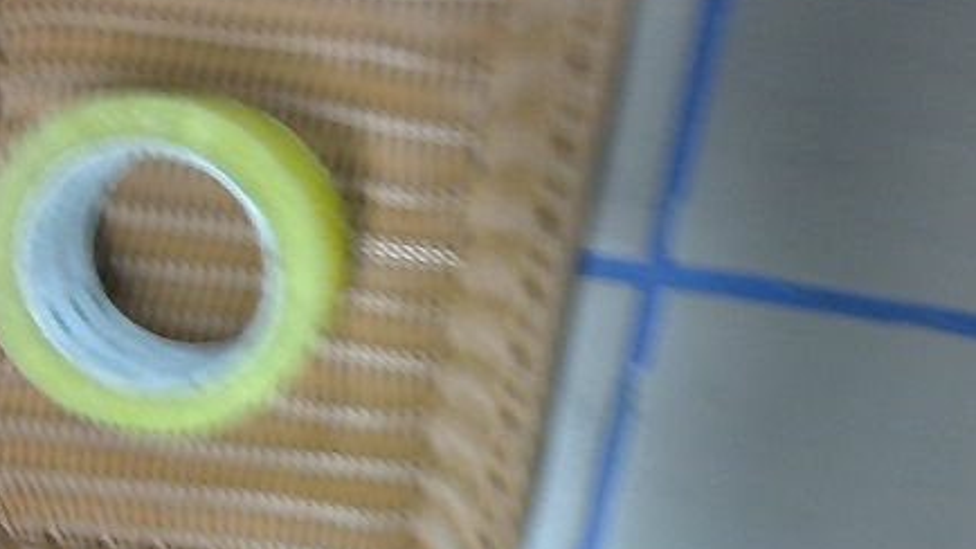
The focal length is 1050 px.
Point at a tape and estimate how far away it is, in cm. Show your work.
Pixel: (129, 376)
Endpoints: (150, 431), (168, 96)
Size in the image = √((168 - 150)² + (431 - 96)²) = 335 px
Actual size ≈ 11.4 cm
Depth = focal length · actual size / size in the image = 1050 · 11.4 / 335 = 35.7 cm
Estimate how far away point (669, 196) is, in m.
0.392
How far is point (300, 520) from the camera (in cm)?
42.2
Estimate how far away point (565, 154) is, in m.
0.325
